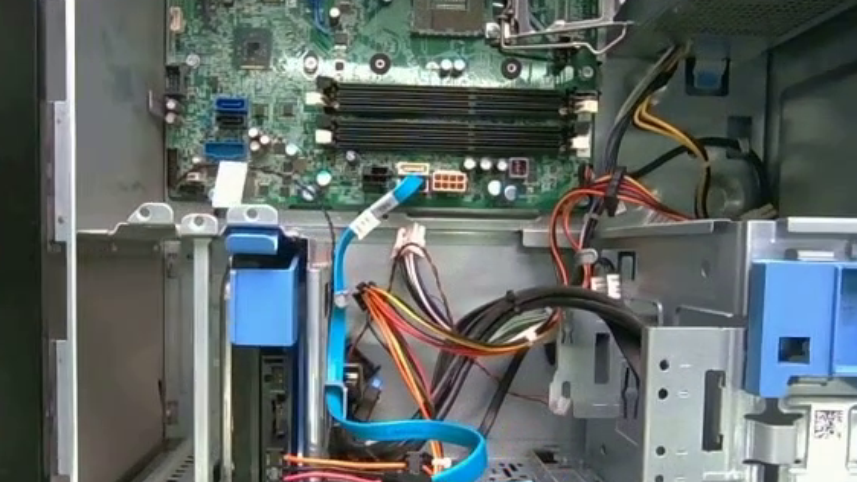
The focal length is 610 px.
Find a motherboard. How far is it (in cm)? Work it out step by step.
Location: (339, 64)
Edges: (167, 50), (594, 58)
Span in the image = sqrt((594 - 167)^2 + (58 - 50)^2) = 427 px
Actual span: about 24.1 cm
Depth = focal length * actual span / span in the image = 610 * 24.1 / 427 = 34.4 cm
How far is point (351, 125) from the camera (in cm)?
33.5
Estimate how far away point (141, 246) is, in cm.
31.4
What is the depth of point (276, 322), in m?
0.21
